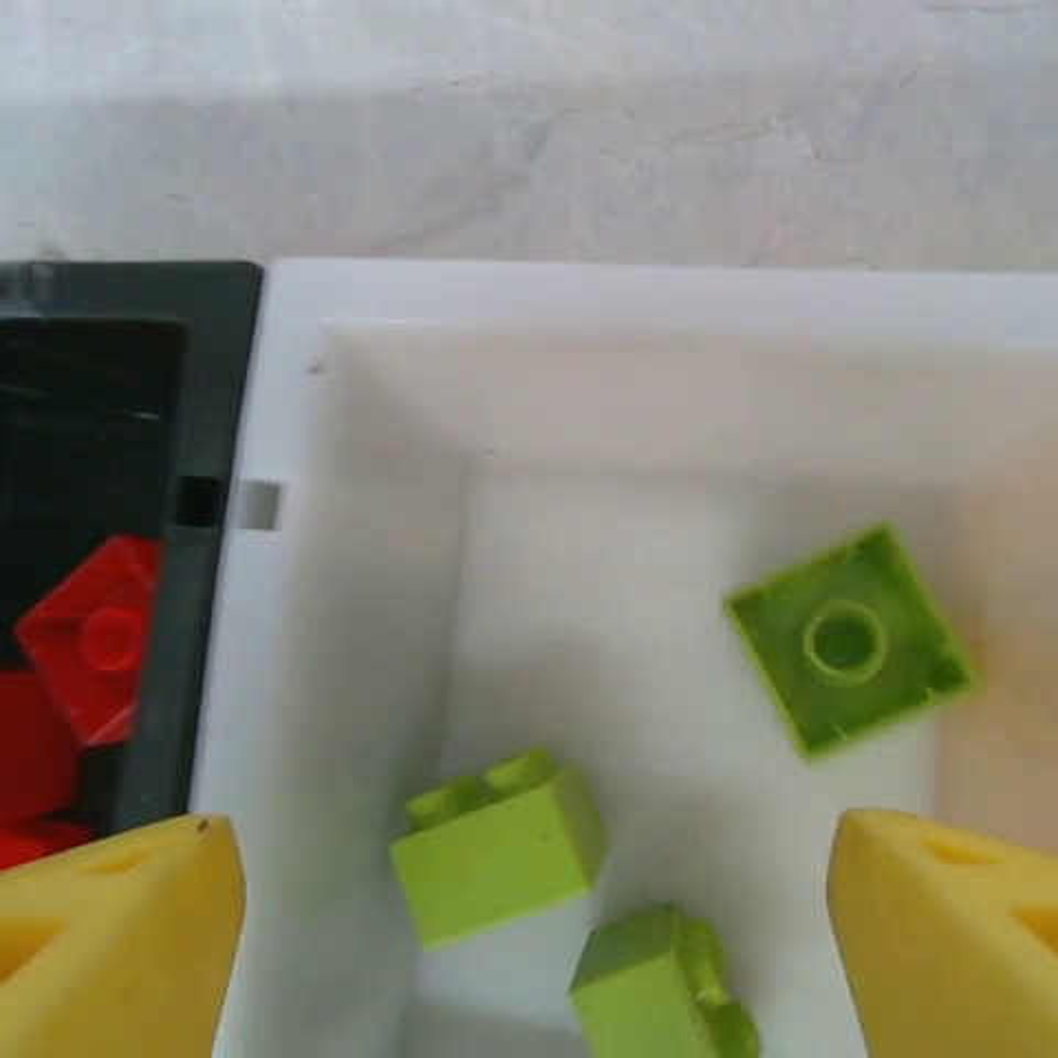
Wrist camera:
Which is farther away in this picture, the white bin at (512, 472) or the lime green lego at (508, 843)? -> the white bin
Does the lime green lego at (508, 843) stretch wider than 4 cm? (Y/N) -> N
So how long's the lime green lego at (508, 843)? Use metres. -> 0.039 m
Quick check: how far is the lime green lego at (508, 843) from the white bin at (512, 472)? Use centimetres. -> 7.6 cm
